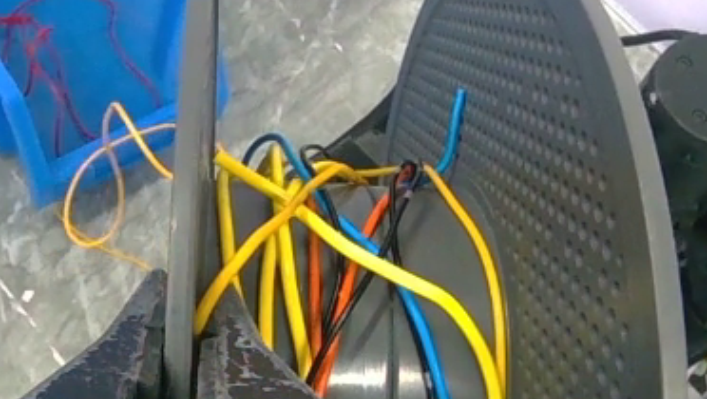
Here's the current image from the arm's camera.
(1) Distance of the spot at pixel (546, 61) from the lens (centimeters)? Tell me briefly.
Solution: Somewhere near 14.9 centimeters.
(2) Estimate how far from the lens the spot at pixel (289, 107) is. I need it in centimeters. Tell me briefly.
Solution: Maybe 65.4 centimeters.
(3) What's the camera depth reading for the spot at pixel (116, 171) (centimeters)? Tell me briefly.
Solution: Around 56.1 centimeters.
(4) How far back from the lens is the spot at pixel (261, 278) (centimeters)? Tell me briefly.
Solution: 15.1 centimeters from the camera.
